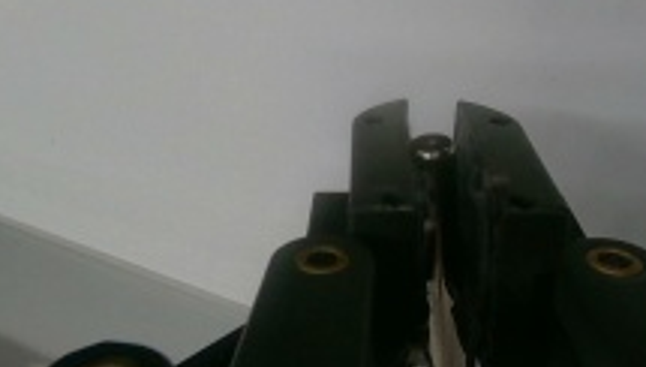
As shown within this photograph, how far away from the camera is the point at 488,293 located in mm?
78

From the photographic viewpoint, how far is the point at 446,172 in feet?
0.317

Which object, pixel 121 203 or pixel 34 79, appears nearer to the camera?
pixel 121 203

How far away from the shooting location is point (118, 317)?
18.8cm

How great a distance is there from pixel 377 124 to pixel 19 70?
0.691ft

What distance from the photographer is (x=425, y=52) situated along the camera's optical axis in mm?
167

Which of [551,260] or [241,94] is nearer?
[551,260]

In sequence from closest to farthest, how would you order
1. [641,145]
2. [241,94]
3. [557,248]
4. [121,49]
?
[557,248] < [641,145] < [241,94] < [121,49]

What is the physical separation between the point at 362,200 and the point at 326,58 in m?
0.110

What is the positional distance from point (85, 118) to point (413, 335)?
0.178m

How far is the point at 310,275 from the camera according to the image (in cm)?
7.2

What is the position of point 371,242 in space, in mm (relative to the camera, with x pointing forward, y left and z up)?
(79, -6, -7)

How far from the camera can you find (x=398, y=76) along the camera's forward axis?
0.168m

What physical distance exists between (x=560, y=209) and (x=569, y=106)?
76 millimetres

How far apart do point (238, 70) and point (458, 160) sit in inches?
4.63

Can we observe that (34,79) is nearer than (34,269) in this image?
No

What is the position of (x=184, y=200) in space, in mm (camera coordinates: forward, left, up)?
(191, 39, -4)

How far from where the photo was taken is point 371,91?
171mm

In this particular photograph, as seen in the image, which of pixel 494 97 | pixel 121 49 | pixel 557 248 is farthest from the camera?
pixel 121 49

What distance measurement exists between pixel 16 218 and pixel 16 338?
0.043 meters

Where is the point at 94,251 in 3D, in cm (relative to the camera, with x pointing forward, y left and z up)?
(20.2, 6.8, -2.0)

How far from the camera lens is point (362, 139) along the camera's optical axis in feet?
0.308

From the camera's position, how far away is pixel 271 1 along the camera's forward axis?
203mm
